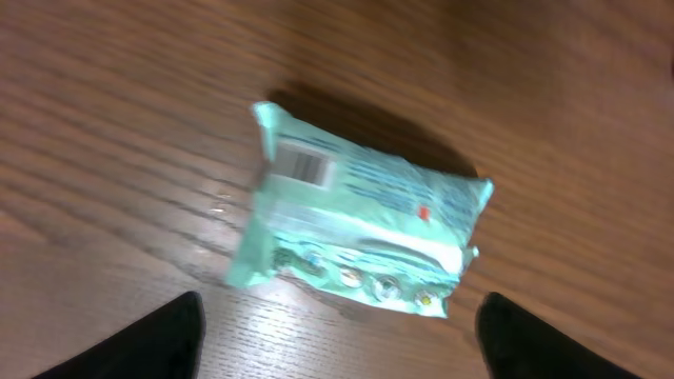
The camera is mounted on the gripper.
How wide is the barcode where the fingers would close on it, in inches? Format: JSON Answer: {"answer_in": 0.5}
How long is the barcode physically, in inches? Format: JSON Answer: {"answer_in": 0.9}
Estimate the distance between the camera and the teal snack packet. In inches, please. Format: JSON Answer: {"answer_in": 5.6}
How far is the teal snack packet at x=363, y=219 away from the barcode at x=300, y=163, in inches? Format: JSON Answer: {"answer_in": 1.4}
